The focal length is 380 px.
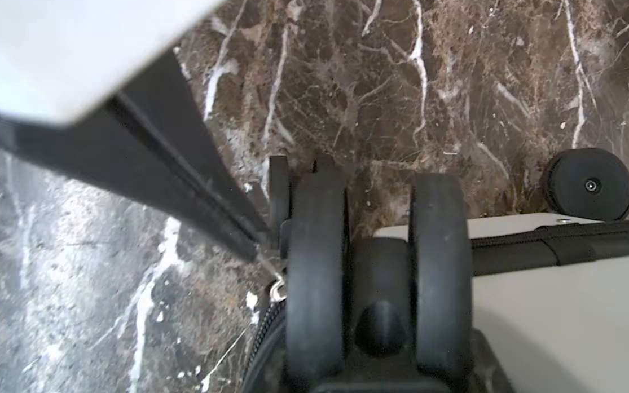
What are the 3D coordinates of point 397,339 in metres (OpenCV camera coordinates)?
(0.019, 0.028, 0.085)

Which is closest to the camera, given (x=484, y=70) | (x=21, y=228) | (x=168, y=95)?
(x=168, y=95)

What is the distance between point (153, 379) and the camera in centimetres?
28.9

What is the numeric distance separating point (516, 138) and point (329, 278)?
0.292 metres

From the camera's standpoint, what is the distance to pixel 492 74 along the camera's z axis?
0.987ft

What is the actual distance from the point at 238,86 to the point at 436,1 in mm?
175

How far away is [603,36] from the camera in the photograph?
311 millimetres

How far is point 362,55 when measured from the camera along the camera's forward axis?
11.33 inches

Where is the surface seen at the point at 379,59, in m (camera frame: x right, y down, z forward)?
(0.053, -0.103, 0.290)

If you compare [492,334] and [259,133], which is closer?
[492,334]

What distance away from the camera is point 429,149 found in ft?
0.982

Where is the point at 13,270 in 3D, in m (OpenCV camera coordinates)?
(-0.179, 0.039, 0.276)

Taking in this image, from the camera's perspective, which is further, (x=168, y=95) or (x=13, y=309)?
(x=13, y=309)

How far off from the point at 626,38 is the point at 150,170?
1.408 ft

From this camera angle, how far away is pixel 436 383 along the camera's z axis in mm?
77

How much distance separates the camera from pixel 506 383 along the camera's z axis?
7.7 cm

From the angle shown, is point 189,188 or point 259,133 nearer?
point 189,188

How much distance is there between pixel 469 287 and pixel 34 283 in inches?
11.22

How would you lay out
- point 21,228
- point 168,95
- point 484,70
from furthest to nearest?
point 484,70
point 21,228
point 168,95

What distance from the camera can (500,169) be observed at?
1.009ft

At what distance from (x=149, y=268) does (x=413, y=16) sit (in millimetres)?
261

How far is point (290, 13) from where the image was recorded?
28.0 cm

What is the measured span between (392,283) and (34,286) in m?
0.268
